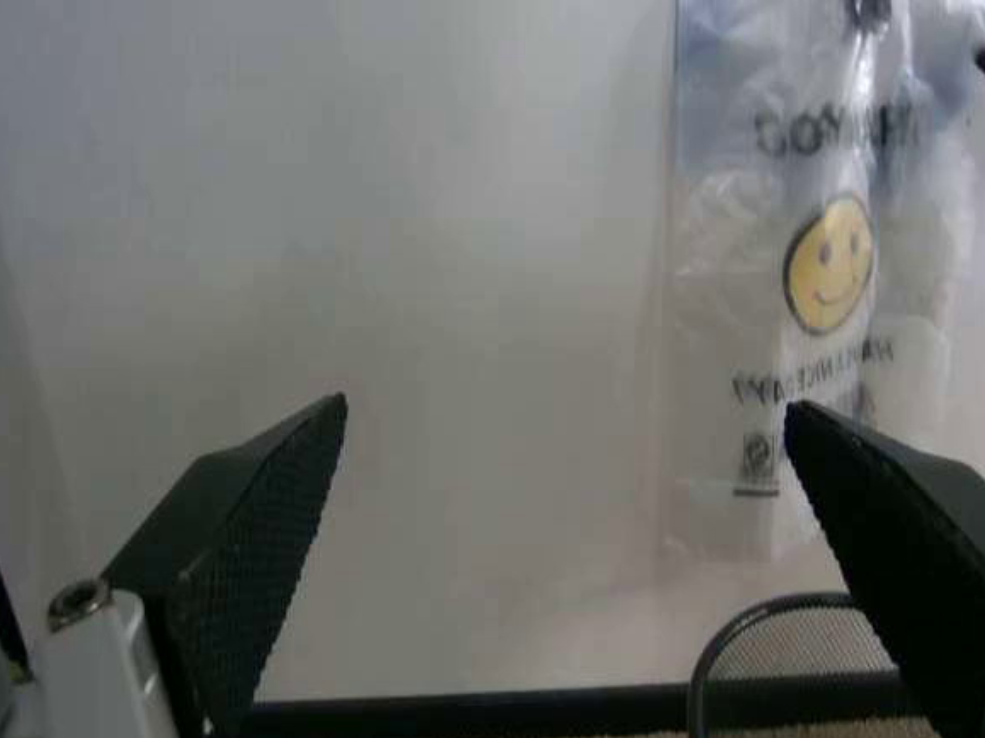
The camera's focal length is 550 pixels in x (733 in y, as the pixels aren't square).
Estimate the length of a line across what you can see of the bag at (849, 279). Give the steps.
True size ≈ 26.5 cm
Edges: (668, 271), (955, 285)
Size in pixels = √((955 - 668)² + (285 - 271)²) = 287 px
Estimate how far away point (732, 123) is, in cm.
43.8
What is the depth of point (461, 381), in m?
0.505
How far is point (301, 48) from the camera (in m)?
0.426
